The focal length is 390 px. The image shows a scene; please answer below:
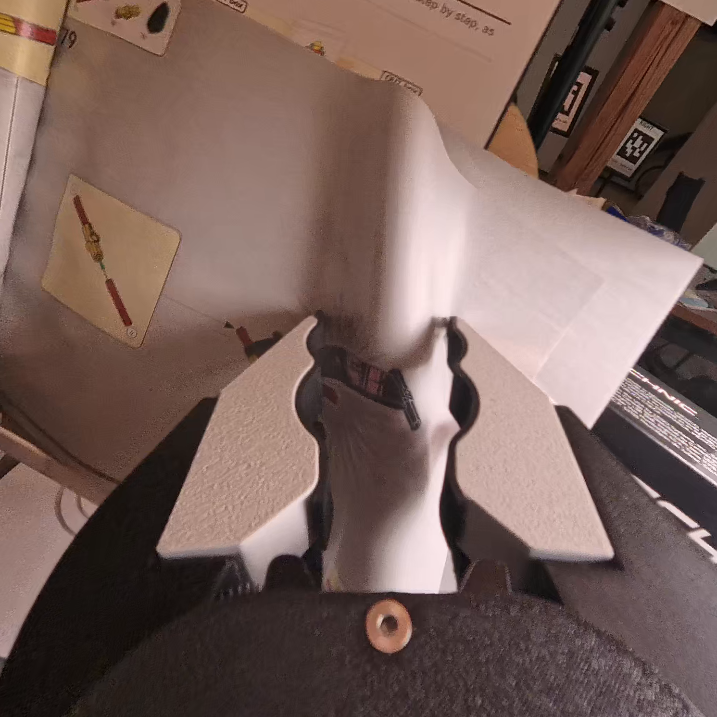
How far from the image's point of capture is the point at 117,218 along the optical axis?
16.4cm

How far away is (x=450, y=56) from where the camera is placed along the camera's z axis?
13.4 centimetres

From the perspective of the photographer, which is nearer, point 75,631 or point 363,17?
point 75,631

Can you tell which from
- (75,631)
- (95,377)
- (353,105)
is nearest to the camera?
(75,631)

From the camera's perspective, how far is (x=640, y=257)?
126mm

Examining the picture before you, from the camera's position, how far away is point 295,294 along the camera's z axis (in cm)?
15.4

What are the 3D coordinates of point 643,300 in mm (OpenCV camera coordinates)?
(102, -20, 128)

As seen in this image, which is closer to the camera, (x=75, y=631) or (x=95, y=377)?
(x=75, y=631)

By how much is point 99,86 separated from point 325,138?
0.09 meters

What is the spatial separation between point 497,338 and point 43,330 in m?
0.19

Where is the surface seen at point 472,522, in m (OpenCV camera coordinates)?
(0.021, 0.030, 0.069)

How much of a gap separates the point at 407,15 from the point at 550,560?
17.2cm

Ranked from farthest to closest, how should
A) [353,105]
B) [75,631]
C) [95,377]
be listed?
[95,377], [353,105], [75,631]

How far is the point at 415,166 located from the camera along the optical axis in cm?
12.9

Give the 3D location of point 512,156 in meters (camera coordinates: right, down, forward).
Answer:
(0.058, -0.074, 0.138)

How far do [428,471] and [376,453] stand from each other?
21mm

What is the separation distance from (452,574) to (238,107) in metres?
0.20

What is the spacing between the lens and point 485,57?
0.434ft

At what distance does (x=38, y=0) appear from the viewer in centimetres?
14.9

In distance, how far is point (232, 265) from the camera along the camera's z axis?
0.518 ft

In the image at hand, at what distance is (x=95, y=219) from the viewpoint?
0.545ft

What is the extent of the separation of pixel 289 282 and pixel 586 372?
11.8 cm
